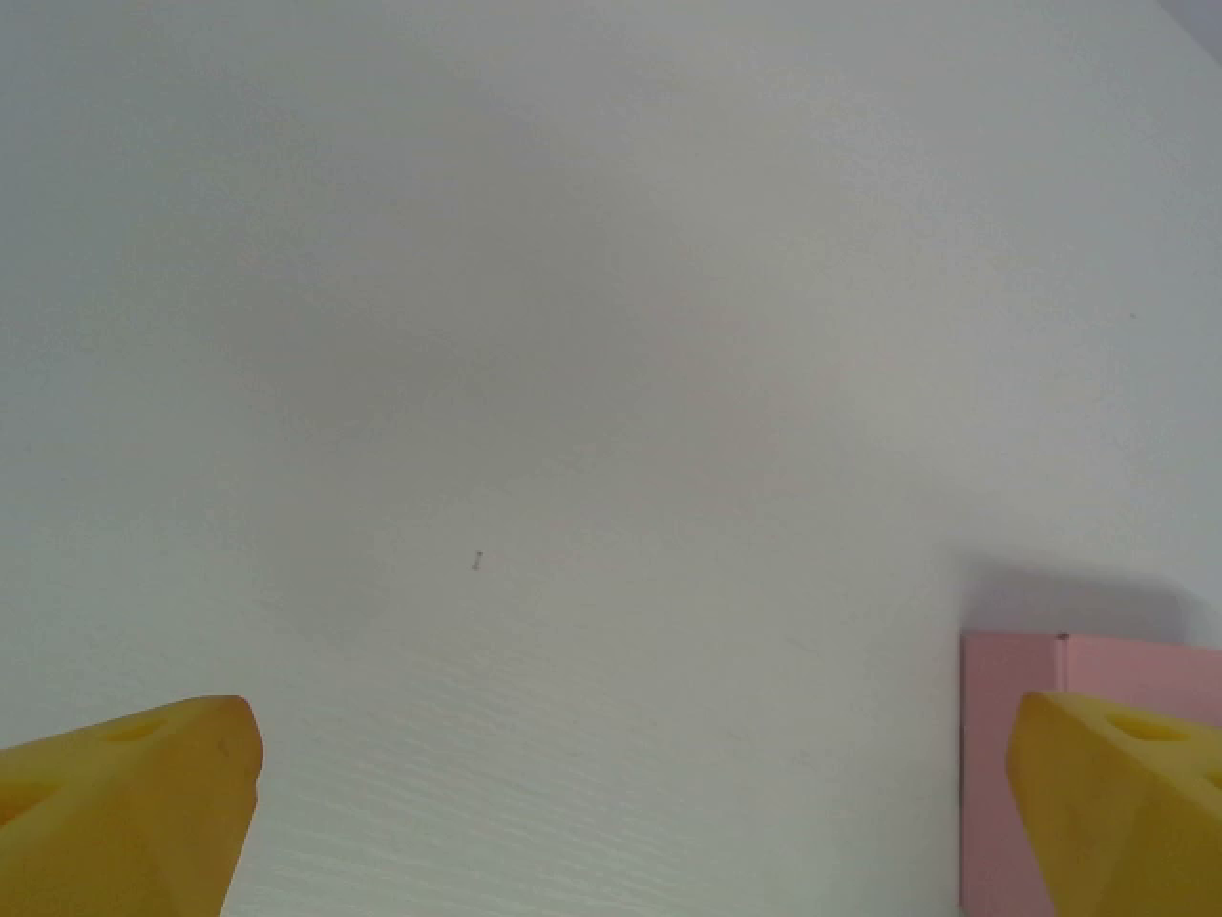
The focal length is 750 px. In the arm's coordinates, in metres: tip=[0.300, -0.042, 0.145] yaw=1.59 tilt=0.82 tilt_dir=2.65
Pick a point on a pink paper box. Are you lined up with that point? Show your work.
Pink paper box: at (1169, 679)
Where the gripper would land if lowered vertically: (403, 682)
Gap right in the image ≈ 0.257 m
Gap up in the image ≈ -0.002 m
Image right, in the arm's axes = (cos(yaw), sin(yaw)) = (cos(1.59), sin(1.59)) = (-0.019, 1.000)
Image up, in the arm's axes = (-sin(yaw), cos(yaw)) = (-1.000, -0.019)
Move = gap right · image right + gap up · image up = 0.257 · (-0.019, 1.000) + (-0.002) · (-1.000, -0.019) = (-0.003, 0.257) m
New position = tip + move = (0.300, -0.042) + (-0.003, 0.257) = (0.297, 0.215) m
Distance to move = √((-0.003)² + 0.257²) = 0.257 m
Lined up (within 0.02 m)? 0.257 ≥ 0.02, so no
